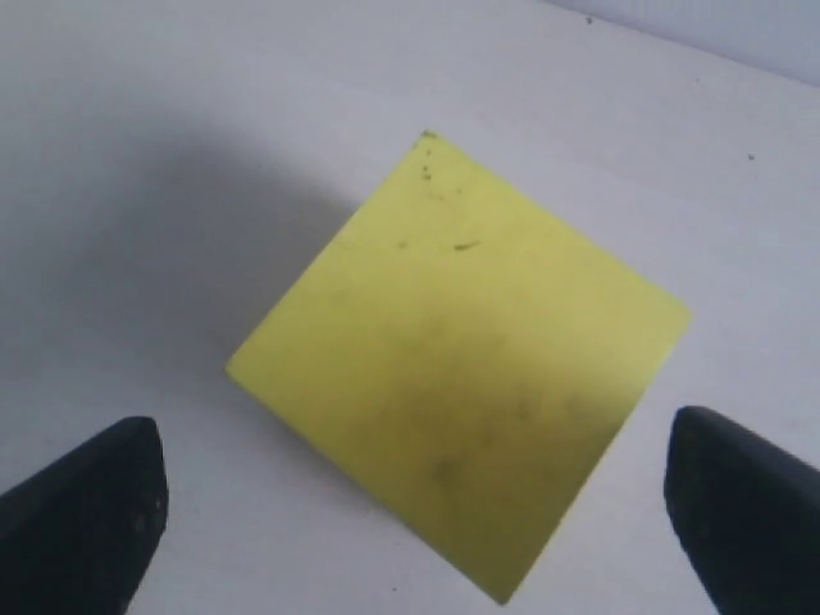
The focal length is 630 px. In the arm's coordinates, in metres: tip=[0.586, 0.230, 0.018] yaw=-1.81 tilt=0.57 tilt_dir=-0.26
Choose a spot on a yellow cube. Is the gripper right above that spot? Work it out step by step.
Yellow cube: at (461, 352)
Spot straight below the gripper: (415, 459)
Error right in the picture ≈ 0.007 m
Error up in the picture ≈ 0.018 m
Picture right, in the arm's axes = (cos(yaw), sin(yaw)) = (cos(-1.81), sin(-1.81)) = (-0.237, -0.972)
Picture up, in the arm's axes = (-sin(yaw), cos(yaw)) = (0.972, -0.237)
Move = error right · picture right + error up · picture up = 0.007 · (-0.237, -0.972) + 0.018 · (0.972, -0.237) = (0.016, -0.011) m
New position = tip + move = (0.586, 0.230) + (0.016, -0.011) = (0.602, 0.219) m
Distance to move = √(0.016² + (-0.011)²) = 0.019 m
Lined up (within 0.02 m)? 0.019 < 0.02, so yes
